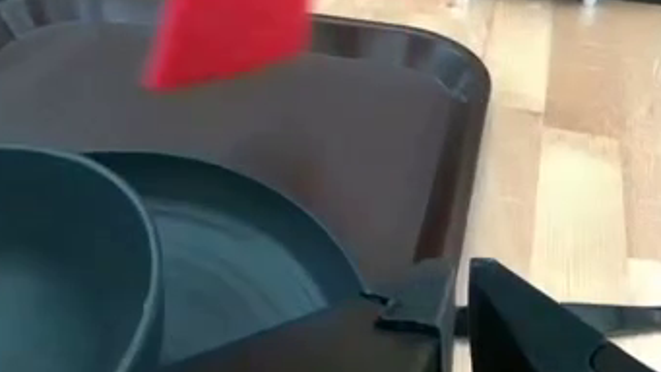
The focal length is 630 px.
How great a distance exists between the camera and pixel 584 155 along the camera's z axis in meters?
0.364

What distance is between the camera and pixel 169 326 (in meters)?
0.270

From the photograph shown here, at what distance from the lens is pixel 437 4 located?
0.511 meters

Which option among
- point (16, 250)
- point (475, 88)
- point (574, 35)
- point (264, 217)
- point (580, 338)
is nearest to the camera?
point (580, 338)

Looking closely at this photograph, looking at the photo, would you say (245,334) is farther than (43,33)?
No

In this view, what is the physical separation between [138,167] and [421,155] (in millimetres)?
155

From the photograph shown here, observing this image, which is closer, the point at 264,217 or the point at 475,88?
the point at 264,217

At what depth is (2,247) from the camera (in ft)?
0.828

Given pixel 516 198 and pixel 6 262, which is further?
pixel 516 198

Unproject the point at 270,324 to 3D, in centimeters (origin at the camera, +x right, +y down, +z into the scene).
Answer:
(-2.5, 5.8, 26.5)

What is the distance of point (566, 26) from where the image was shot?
485mm

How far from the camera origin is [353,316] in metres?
0.080

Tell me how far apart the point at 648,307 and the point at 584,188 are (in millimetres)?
84

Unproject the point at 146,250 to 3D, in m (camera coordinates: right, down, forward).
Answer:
(-0.059, 0.021, 0.208)

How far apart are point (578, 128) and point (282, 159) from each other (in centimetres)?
18.6

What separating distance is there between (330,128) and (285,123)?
0.028 m

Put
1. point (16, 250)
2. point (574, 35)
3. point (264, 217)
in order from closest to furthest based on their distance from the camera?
point (16, 250)
point (264, 217)
point (574, 35)

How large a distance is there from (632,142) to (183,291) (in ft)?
0.908

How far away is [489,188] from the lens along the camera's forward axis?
34.4 centimetres

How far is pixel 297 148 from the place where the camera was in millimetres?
371

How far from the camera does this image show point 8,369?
9.55 inches

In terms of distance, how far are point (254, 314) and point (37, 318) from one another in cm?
8.3

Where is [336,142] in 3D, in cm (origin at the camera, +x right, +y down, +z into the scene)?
(0.4, -2.6, 37.5)
